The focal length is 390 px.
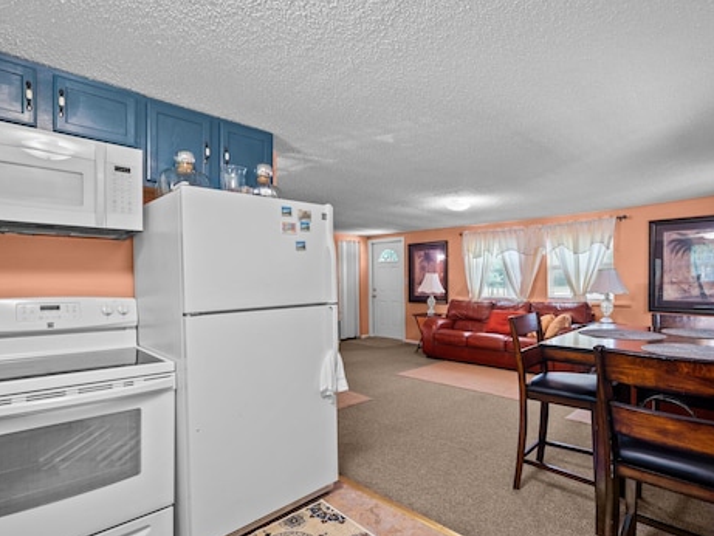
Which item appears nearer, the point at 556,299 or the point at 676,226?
the point at 676,226

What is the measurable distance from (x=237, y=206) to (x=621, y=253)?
5.27 m

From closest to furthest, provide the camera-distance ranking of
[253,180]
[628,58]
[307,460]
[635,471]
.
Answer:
[635,471], [628,58], [307,460], [253,180]

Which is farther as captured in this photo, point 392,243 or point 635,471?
point 392,243

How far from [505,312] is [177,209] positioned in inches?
209

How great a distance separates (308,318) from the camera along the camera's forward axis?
6.96ft

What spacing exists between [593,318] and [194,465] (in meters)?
5.39

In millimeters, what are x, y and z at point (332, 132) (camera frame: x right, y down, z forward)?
(-159, -898, 2653)

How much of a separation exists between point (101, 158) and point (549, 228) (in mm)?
5707

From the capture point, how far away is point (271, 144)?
2.69 metres

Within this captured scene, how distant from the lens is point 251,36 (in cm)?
162

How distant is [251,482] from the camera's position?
186 cm

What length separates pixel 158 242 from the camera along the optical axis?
191 cm

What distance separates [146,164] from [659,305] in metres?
5.63

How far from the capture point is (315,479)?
213 cm

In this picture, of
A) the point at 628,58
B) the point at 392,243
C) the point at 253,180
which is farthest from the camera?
the point at 392,243

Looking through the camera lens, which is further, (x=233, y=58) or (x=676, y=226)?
(x=676, y=226)

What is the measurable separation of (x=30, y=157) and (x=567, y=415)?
415 centimetres

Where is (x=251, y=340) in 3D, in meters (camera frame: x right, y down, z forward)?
(-0.50, 0.35, 1.89)

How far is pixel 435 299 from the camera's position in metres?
7.32

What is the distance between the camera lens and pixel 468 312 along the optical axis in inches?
249

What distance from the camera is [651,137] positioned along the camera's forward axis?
8.66 feet

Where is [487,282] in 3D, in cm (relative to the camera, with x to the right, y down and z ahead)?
(222, 26, 659)
